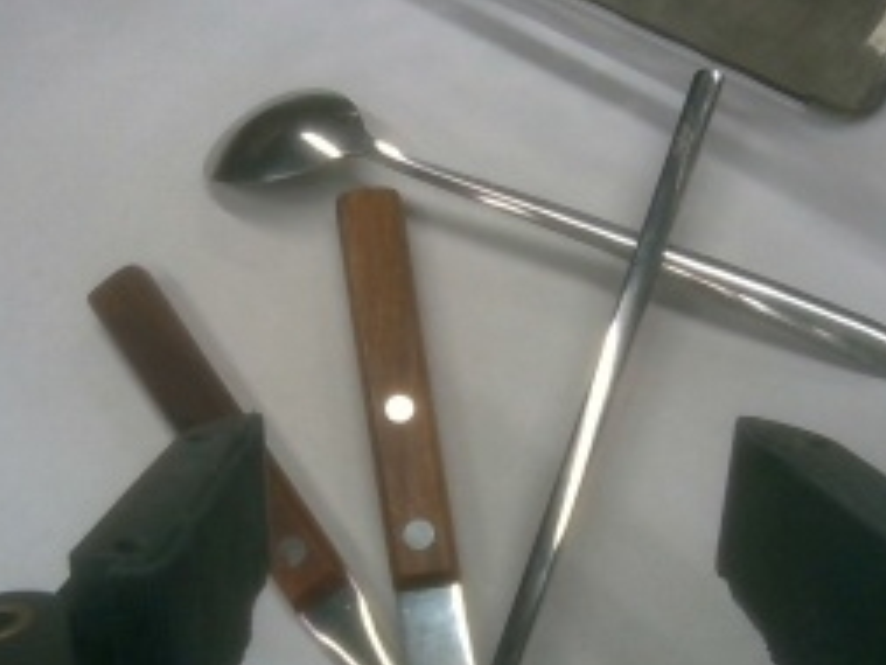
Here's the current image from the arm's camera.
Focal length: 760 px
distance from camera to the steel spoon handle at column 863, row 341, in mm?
roughly 161mm
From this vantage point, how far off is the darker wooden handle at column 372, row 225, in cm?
roughly 18.0cm
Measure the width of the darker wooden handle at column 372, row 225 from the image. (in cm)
roughly 1.4cm
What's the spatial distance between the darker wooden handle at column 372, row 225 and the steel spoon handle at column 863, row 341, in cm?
roughly 11.1cm
